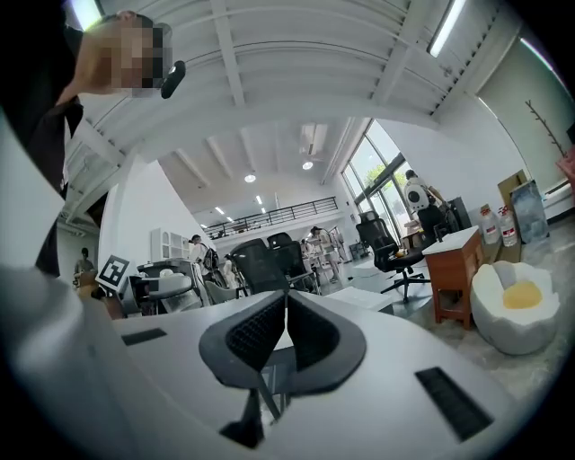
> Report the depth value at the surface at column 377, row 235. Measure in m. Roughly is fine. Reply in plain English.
1.6 meters.
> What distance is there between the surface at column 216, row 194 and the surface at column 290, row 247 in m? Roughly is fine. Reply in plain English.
Approximately 7.0 meters.
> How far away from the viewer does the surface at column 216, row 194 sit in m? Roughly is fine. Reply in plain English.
Somewhere near 6.9 meters.
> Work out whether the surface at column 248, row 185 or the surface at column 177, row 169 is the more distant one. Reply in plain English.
It would be the surface at column 248, row 185.
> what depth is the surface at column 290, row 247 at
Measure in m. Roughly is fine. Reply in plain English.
It's roughly 1.6 meters from the lens.
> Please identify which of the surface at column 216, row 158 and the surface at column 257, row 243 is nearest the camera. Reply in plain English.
Should be the surface at column 257, row 243.
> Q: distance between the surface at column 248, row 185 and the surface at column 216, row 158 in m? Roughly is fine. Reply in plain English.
2.2 meters or so.
